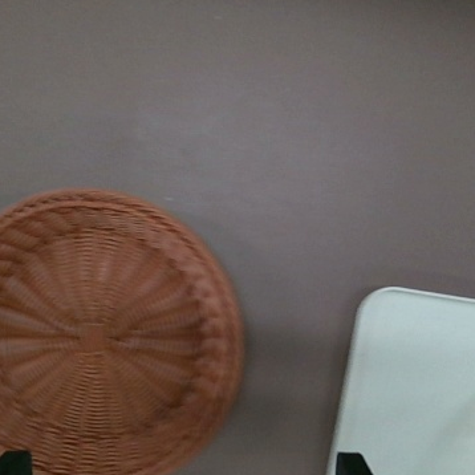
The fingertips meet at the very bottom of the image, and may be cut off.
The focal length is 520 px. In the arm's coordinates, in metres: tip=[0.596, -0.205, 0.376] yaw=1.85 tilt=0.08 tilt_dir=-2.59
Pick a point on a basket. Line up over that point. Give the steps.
Basket: at (86, 341)
Where the gripper would land: (219, 319)
Offset right in the picture ≈ -0.136 m
Offset up in the picture ≈ -0.028 m
Picture right, in the arm's axes = (cos(yaw), sin(yaw)) = (cos(1.85), sin(1.85)) = (-0.276, 0.961)
Picture up, in the arm's axes = (-sin(yaw), cos(yaw)) = (-0.961, -0.276)
Move = offset right × picture right + offset up × picture up = -0.136 × (-0.276, 0.961) + (-0.028) × (-0.961, -0.276) = (0.064, -0.123) m
New position = tip + move = (0.596, -0.205) + (0.064, -0.123) = (0.660, -0.328) m
Length of the move = √(0.064² + (-0.123)²) = 0.139 m
Lined up before the move (within 0.02 m)? 0.139 ≥ 0.02, so no
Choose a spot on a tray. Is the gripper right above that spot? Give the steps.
Tray: at (422, 392)
Where the gripper would land: (219, 319)
Offset right in the picture ≈ 0.210 m
Offset up in the picture ≈ -0.085 m
Picture right, in the arm's axes = (cos(yaw), sin(yaw)) = (cos(1.85), sin(1.85)) = (-0.276, 0.961)
Picture up, in the arm's axes = (-sin(yaw), cos(yaw)) = (-0.961, -0.276)
Move = offset right × picture right + offset up × picture up = 0.210 × (-0.276, 0.961) + (-0.085) × (-0.961, -0.276) = (0.024, 0.225) m
New position = tip + move = (0.596, -0.205) + (0.024, 0.225) = (0.620, 0.020) m
Length of the move = √(0.024² + 0.225²) = 0.226 m
Lined up (within 0.02 m)? 0.226 ≥ 0.02, so no
